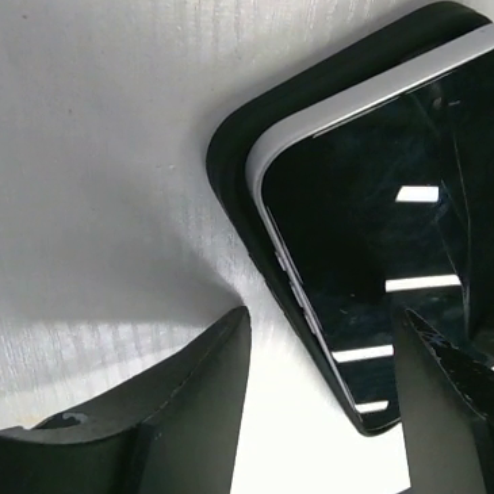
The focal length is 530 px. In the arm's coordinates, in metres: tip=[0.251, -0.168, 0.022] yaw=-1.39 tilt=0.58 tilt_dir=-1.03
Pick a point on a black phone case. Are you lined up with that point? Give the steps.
Black phone case: pixel (435, 25)
Spot straight below the gripper: (319, 318)
Gap right in the image ≈ 0.031 m
Gap up in the image ≈ 0.074 m
Image right, in the arm's axes = (cos(yaw), sin(yaw)) = (cos(-1.39), sin(-1.39)) = (0.180, -0.984)
Image up, in the arm's axes = (-sin(yaw), cos(yaw)) = (0.984, 0.180)
Move = gap right * image right + gap up * image up = 0.031 * (0.180, -0.984) + 0.074 * (0.984, 0.180) = (0.078, -0.017) m
New position = tip + move = (0.251, -0.168) + (0.078, -0.017) = (0.329, -0.185) m
Length of the move = sqrt(0.078^2 + (-0.017)^2) = 0.080 m
Lined up (within 0.02 m)? 0.080 >= 0.02, so no
